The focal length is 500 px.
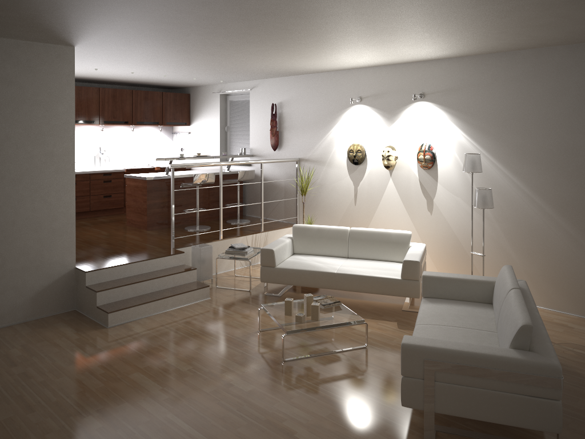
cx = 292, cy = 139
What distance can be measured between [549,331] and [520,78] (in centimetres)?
262

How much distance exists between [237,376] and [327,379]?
0.69 m

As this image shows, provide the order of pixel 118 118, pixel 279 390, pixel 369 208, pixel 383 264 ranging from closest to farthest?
pixel 279 390 → pixel 383 264 → pixel 369 208 → pixel 118 118

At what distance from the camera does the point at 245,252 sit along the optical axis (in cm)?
606

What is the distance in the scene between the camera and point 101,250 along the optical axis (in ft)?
20.0

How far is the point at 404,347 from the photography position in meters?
3.08

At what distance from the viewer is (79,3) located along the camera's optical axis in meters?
3.55

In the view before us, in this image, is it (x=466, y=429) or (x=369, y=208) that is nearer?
(x=466, y=429)

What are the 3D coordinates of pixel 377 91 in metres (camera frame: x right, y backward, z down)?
(1.17, -6.83, -0.65)

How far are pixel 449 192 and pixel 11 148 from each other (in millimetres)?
4863

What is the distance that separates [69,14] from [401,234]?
4.14 metres

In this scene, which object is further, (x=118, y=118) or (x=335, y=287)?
(x=118, y=118)

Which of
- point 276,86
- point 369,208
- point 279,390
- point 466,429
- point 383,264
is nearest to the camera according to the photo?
point 466,429

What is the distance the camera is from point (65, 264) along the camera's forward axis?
5.28 m

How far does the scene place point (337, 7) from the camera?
3.66m

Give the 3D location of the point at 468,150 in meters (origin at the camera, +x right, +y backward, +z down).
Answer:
(2.09, -5.94, 0.13)

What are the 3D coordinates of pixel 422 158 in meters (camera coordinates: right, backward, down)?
(1.64, -6.29, 0.24)

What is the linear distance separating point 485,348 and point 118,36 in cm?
401

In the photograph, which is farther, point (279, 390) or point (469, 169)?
point (469, 169)

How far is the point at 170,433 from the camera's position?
3.13 m

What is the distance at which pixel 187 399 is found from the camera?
3535 mm

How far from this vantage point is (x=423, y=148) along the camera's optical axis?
630 centimetres

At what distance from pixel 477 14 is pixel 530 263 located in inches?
120
